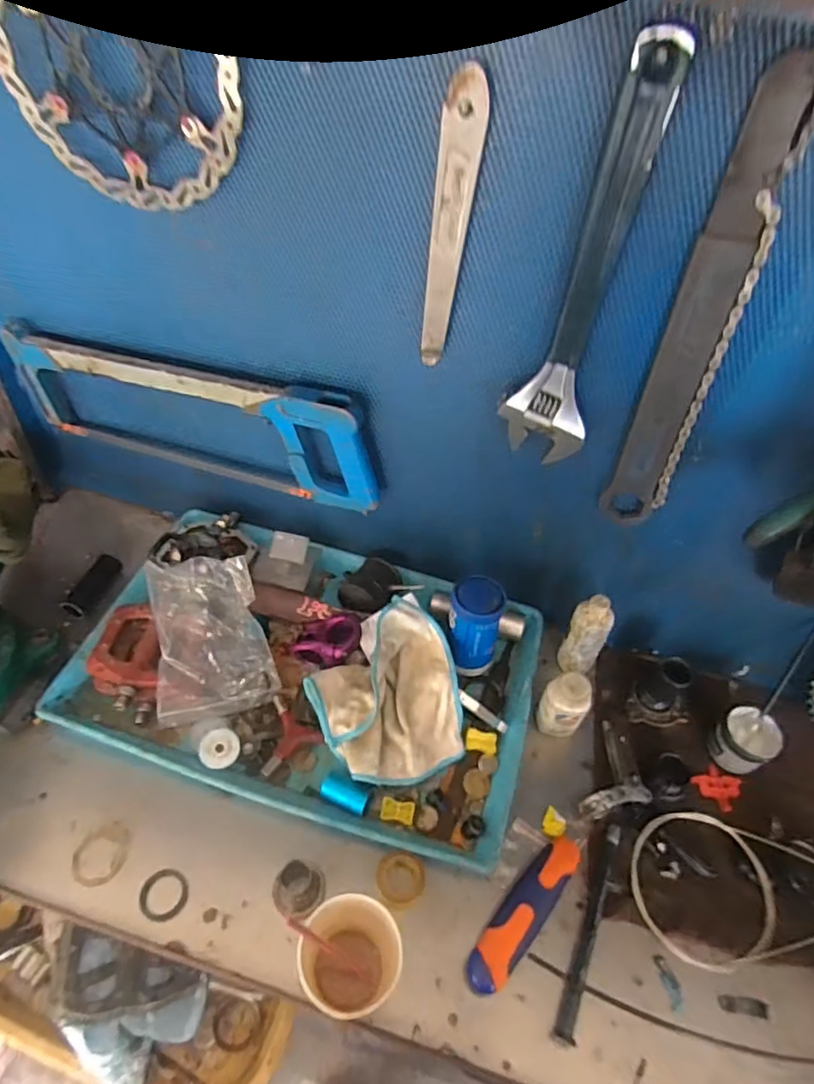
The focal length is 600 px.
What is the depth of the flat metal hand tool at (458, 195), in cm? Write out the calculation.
Edge pixels: (471, 61), (434, 364)
Physical span across the line of sight ~ 21.6 cm
Span in pixels = sqrt((471 - 434)**2 + (364 - 61)**2) = 305 px
Depth = focal length * physical span / span in pixels = 600 * 21.6 / 305 = 42.5 cm
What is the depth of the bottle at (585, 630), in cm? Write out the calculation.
Edge pixels: (603, 595), (569, 672)
Physical span across the line of sight ~ 9.0 cm
Span in pixels = sqrt((603 - 569)**2 + (672 - 595)**2) = 84 px
Depth = focal length * physical span / span in pixels = 600 * 9.0 / 84 = 64.3 cm
